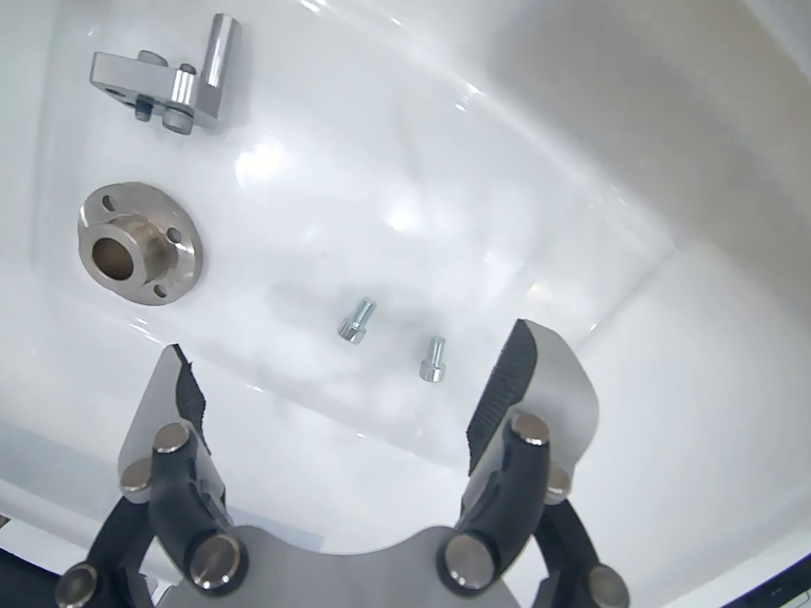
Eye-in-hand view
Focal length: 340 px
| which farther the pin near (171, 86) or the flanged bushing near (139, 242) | the flanged bushing |
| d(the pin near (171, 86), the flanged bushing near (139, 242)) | 6.3 cm |
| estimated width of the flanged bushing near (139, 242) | 5.0 cm |
